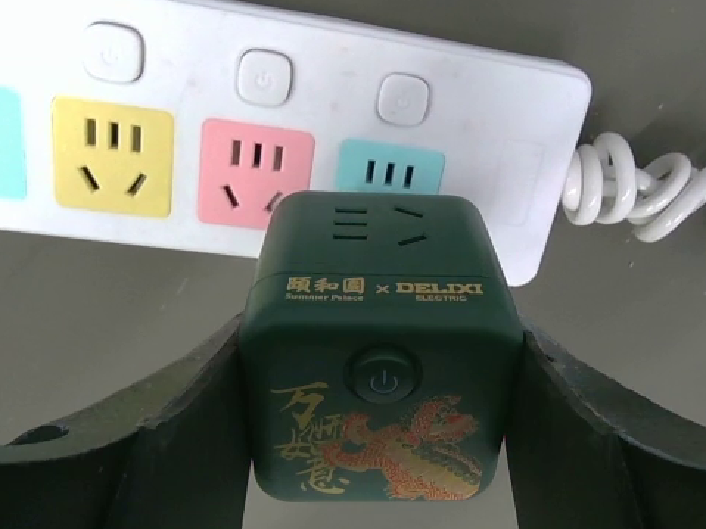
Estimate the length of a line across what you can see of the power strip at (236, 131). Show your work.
True size ≈ 7.6 cm
Endpoints: (213, 252), (260, 8)
Apparent size = √((260 − 213)² + (252 − 8)²) = 248 px
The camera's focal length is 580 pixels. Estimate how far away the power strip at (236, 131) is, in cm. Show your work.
Depth = focal length × true size ÷ apparent size = 580 × 7.6 ÷ 248 = 17.8 cm
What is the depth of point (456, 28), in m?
0.197
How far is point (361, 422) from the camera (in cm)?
11.7
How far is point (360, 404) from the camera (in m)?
0.115
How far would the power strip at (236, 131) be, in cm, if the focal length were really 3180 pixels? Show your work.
Depth = focal length × true size ÷ apparent size = 3180 × 7.6 ÷ 248 = 97.5 cm
